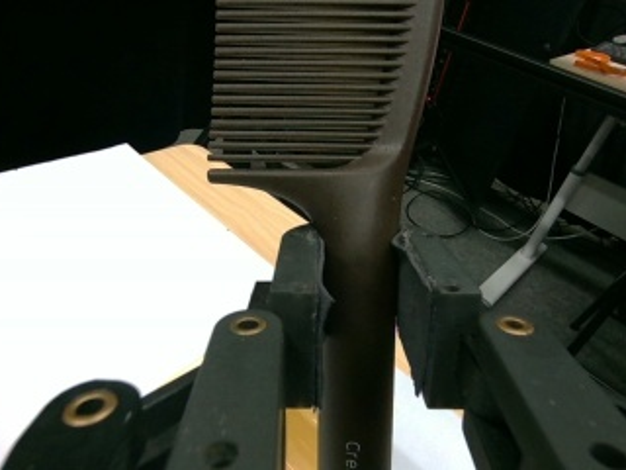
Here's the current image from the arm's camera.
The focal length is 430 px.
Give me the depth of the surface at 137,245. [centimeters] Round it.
Roughly 39 centimeters
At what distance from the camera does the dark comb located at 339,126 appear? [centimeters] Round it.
Roughly 10 centimeters
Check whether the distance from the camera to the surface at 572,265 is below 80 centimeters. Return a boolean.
False
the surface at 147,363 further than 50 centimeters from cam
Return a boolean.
False
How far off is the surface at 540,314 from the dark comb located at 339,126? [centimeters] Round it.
Roughly 150 centimeters
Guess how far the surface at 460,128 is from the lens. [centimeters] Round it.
Roughly 169 centimeters
